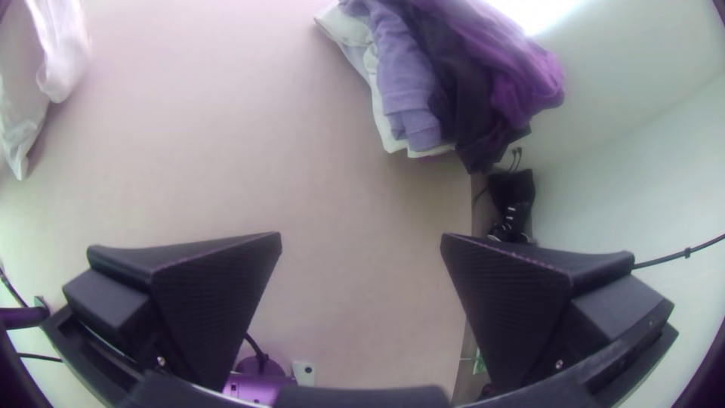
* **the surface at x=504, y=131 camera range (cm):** 25.4
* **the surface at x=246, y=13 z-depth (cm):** 33.0
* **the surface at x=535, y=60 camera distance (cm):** 22.2
